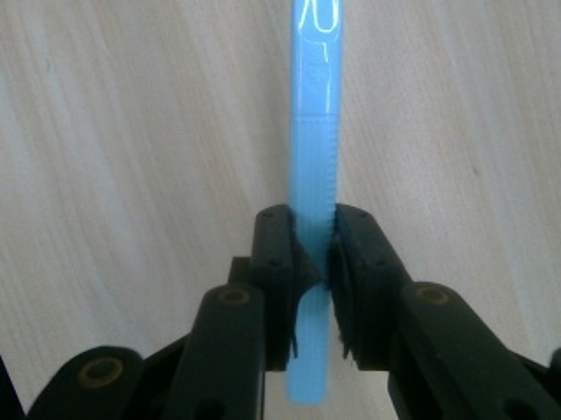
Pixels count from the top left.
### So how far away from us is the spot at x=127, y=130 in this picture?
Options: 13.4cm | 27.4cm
13.4cm

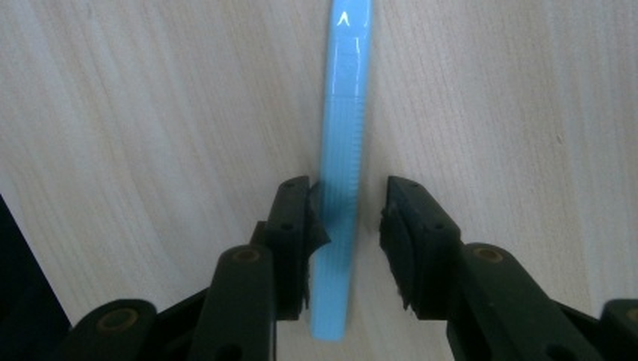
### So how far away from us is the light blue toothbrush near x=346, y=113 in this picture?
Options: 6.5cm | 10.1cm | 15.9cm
10.1cm

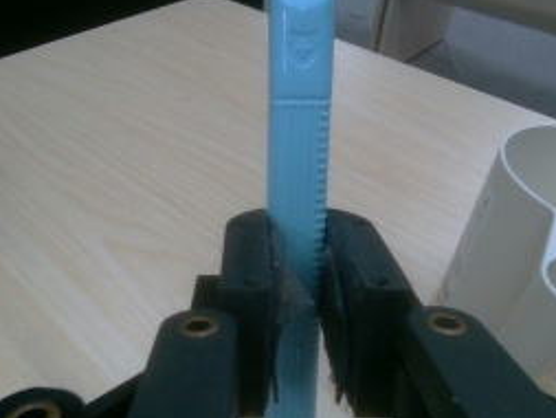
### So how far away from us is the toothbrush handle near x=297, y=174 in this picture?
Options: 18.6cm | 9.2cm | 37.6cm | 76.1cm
9.2cm

